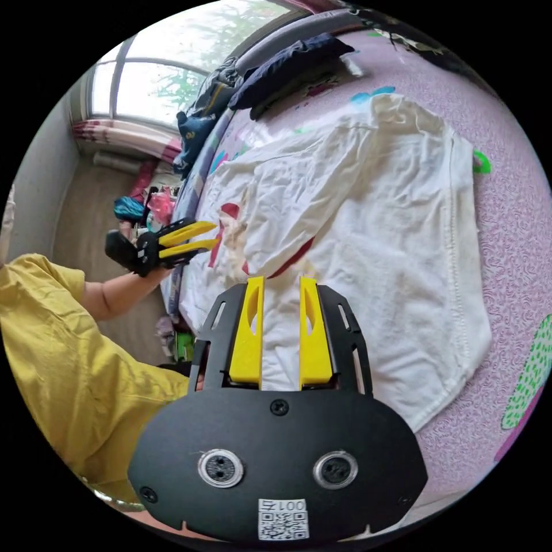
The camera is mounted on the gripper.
The distance from the camera to point (265, 137) exceeds that to point (329, 214) by 17 cm.
Point (272, 325) and point (330, 244) sit about 15 cm from each other.
Point (367, 334) and point (331, 370) are 10 cm apart.
